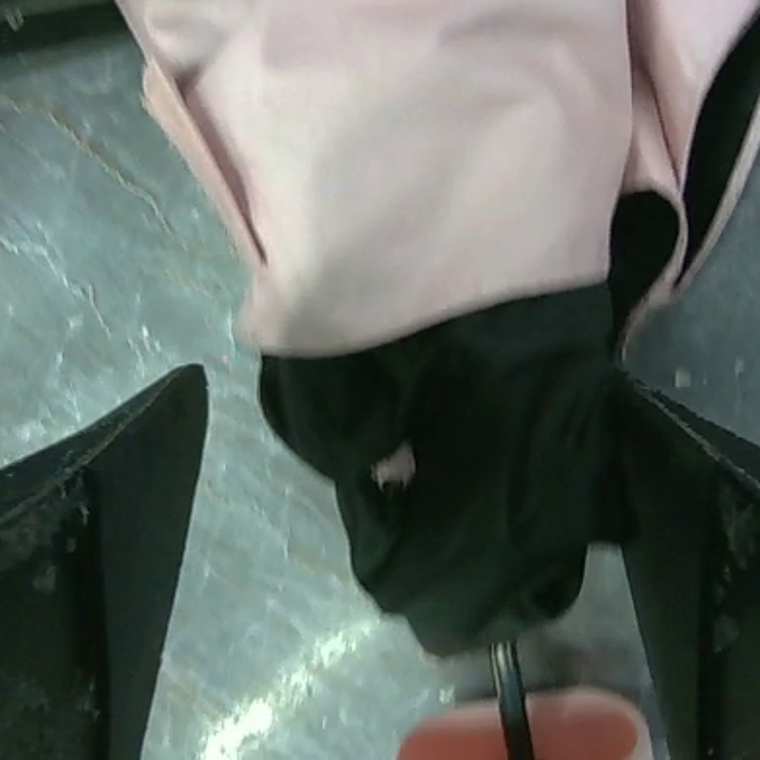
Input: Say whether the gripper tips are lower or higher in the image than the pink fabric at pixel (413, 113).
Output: lower
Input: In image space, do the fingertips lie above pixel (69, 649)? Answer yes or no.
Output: yes
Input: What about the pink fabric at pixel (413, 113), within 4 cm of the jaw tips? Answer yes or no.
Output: no
